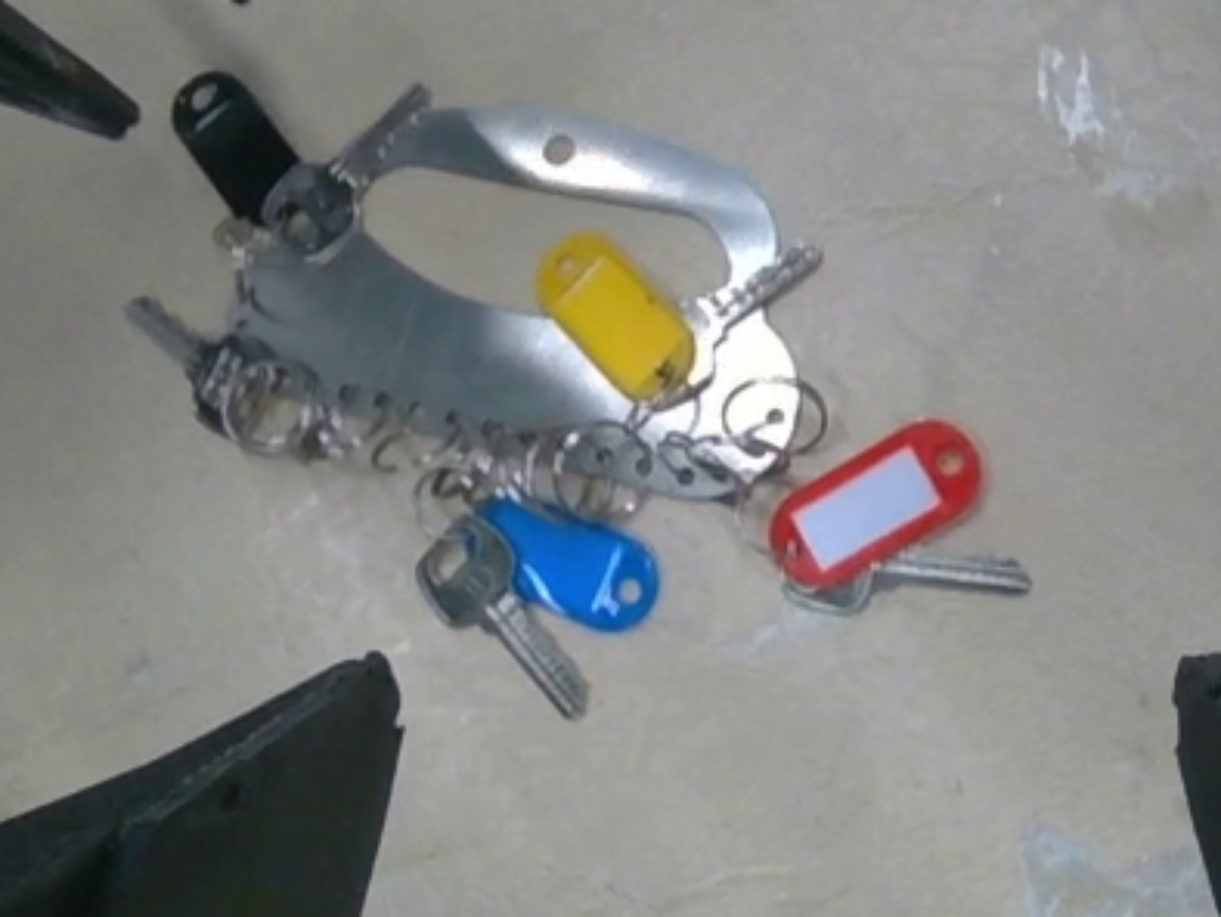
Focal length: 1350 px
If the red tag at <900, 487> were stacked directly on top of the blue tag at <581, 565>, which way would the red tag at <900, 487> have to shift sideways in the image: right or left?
left
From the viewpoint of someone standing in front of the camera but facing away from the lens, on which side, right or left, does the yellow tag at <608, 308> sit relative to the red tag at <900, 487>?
left
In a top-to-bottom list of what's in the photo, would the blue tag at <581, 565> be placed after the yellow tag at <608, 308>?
yes
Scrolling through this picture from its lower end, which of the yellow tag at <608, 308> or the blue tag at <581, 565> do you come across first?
the blue tag
